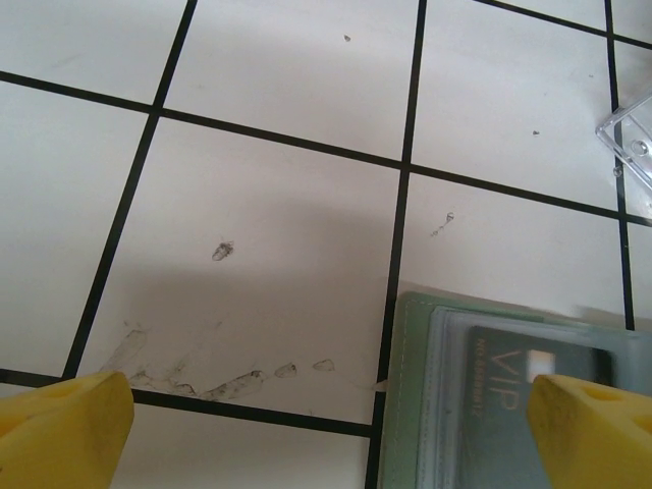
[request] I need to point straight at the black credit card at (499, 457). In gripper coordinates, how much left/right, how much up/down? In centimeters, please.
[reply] To line the gripper up with the black credit card at (499, 457) in its own frame, it should move 5.8 cm right and 5.2 cm down.
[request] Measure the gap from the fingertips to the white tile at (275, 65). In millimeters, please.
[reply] I'd put it at 133 mm.
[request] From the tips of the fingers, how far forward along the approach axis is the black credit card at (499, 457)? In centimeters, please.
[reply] 2.1 cm more.
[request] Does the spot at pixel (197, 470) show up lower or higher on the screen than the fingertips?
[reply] In the picture, the spot at pixel (197, 470) appears lower than the fingertips.
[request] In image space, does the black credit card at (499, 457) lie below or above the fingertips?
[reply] The black credit card at (499, 457) appears below the fingertips in the photo.
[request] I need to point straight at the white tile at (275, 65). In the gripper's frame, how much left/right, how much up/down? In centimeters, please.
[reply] Aligning the claw with the white tile at (275, 65) in the tool frame takes 2.2 cm left and 6.6 cm up.
